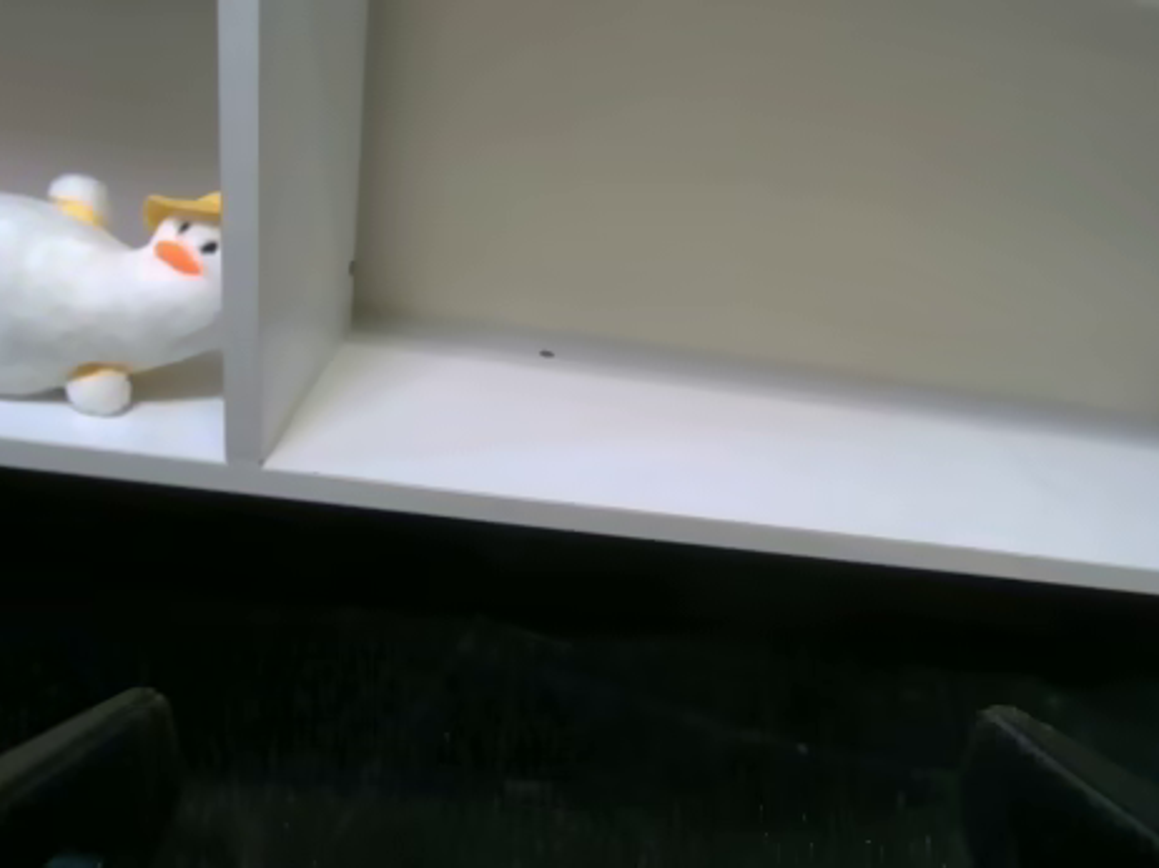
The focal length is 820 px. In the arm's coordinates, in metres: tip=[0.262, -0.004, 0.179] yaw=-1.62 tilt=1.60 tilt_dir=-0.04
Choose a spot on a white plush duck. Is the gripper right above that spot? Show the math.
White plush duck: pixel (53, 294)
Where the gripper would land: below the picture
Error right in the picture ≈ -0.202 m
Error up in the picture ≈ 0.232 m
Picture right, in the arm's axes = (cos(yaw), sin(yaw)) = (cos(-1.62), sin(-1.62)) = (-0.049, -0.999)
Picture up, in the arm's axes = (-sin(yaw), cos(yaw)) = (0.999, -0.049)
Move = error right * picture right + error up * picture up = -0.202 * (-0.049, -0.999) + 0.232 * (0.999, -0.049) = (0.242, 0.190) m
Goal = tip + move = (0.262, -0.004) + (0.242, 0.190) = (0.504, 0.186) m
Distance to move = sqrt(0.242^2 + 0.190^2) = 0.308 m
Lined up (within 0.02 m)? 0.308 >= 0.02, so no
